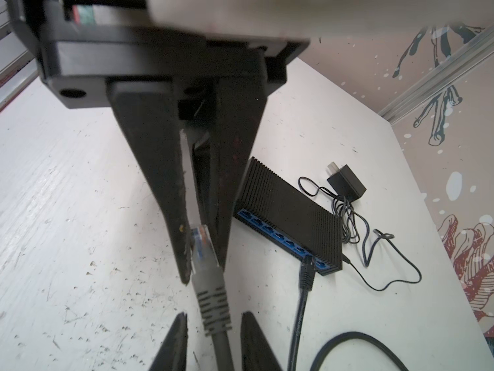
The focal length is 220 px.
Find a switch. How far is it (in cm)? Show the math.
Location: (286, 209)
Edge pixels: (275, 244), (307, 196)
Apparent size = √((307 - 275)² + (244 - 196)²) = 58 px
Real size ≈ 7.0 cm
Distance from the camera = focal length · real size / apparent size = 220 · 7.0 / 58 = 26.6 cm
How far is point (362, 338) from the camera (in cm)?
24.1
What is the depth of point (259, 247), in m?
0.24
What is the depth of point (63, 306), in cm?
14.8
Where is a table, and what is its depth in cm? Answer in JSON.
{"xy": [36, 240], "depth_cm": 15.7}
